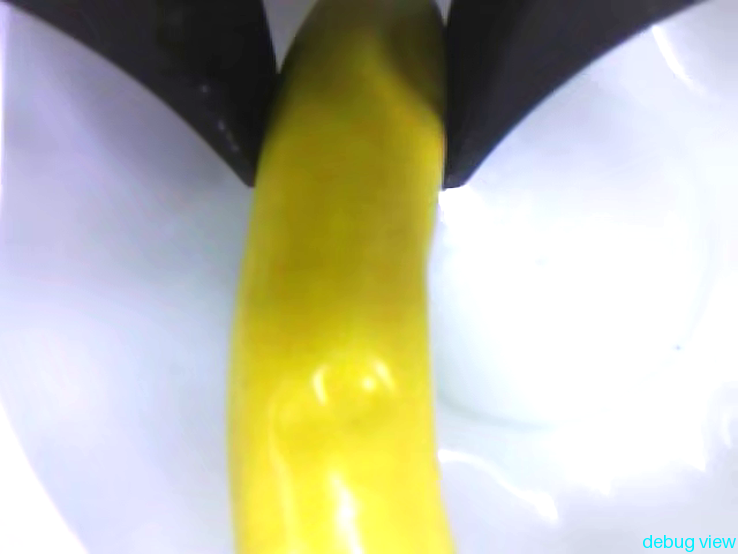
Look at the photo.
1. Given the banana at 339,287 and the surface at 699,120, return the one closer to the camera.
the banana at 339,287
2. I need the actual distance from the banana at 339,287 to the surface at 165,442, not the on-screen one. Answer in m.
0.05 meters
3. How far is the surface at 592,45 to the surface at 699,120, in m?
0.10 meters
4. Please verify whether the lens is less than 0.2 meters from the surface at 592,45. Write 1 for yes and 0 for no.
1
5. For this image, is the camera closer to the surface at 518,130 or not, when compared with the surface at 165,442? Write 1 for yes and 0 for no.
0
